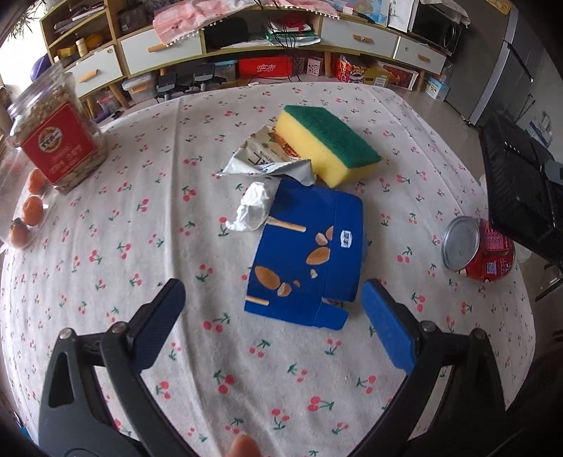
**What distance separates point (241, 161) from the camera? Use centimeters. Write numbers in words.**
Seventeen centimetres

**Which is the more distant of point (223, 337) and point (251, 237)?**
Point (251, 237)

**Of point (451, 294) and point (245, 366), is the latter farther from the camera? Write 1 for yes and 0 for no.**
0

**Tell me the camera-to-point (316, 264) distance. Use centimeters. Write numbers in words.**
Thirteen centimetres

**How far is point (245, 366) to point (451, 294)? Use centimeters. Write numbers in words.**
Eighteen centimetres

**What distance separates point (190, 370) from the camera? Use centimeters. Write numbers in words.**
Eleven centimetres

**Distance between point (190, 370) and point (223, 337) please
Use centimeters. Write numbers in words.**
Three centimetres

